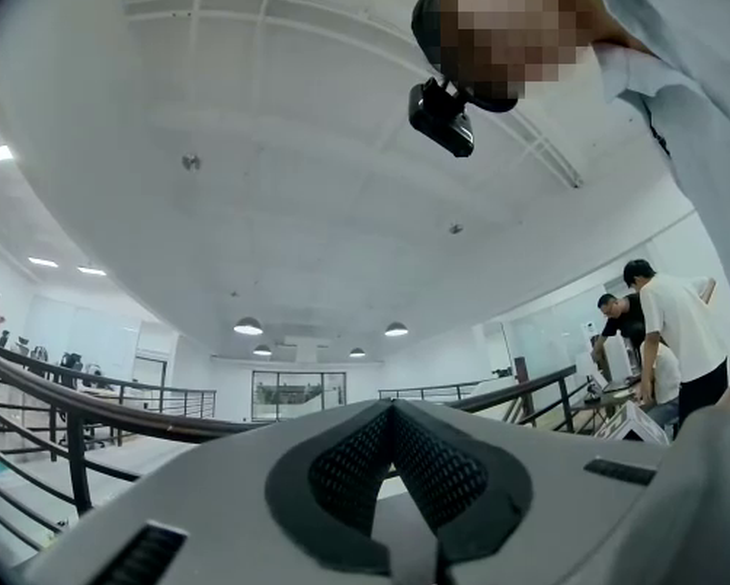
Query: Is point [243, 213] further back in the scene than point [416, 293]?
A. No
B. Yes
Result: A
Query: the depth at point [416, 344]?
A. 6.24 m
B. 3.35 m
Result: A
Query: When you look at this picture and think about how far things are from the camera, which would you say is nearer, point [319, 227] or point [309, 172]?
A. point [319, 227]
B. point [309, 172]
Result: B
